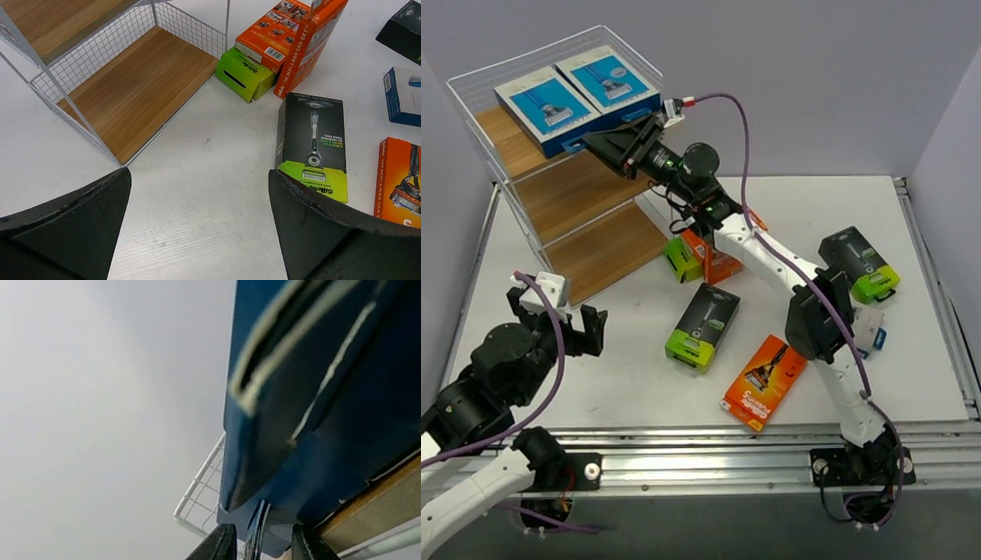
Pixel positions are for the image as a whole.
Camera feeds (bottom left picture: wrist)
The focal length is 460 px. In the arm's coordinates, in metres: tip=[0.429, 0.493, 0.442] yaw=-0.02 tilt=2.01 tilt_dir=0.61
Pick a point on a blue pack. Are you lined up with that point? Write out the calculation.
Blue pack: pixel (420, 295)
Where the gripper would land, going straight down: (262, 529)
Gap right in the image ≈ 0.026 m
Gap up in the image ≈ -0.109 m (measured parallel to the ground, though from here the point appears above the landing spot)
Image right, in the arm's axes = (cos(yaw), sin(yaw)) = (cos(-0.02), sin(-0.02)) = (1.000, -0.020)
Image up, in the arm's axes = (-sin(yaw), cos(yaw)) = (0.020, 1.000)
Move = gap right × image right + gap up × image up = 0.026 × (1.000, -0.020) + (-0.109) × (0.020, 1.000) = (0.024, -0.110) m
Target = tip + move = (0.429, 0.493) + (0.024, -0.110) = (0.453, 0.383) m
Distance to move = √(0.024² + (-0.110)²) = 0.113 m
Lined up (within 0.02 m)? 0.113 ≥ 0.02, so no
